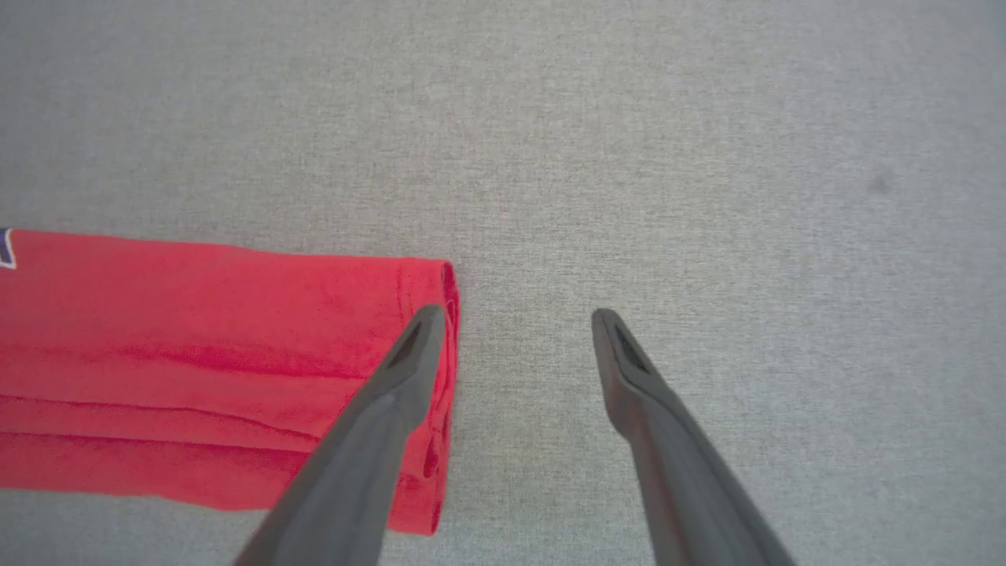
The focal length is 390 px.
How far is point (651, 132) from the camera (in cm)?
18.9
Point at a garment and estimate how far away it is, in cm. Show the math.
Position in the image: (193, 350)
Edges: (213, 506), (232, 247)
Apparent size = √((232 - 213)² + (506 - 247)²) = 260 px
True size ≈ 11.4 cm
Distance from the camera = focal length × true size / apparent size = 390 × 11.4 / 260 = 17.1 cm
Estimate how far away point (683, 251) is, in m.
0.178
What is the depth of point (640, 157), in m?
0.186
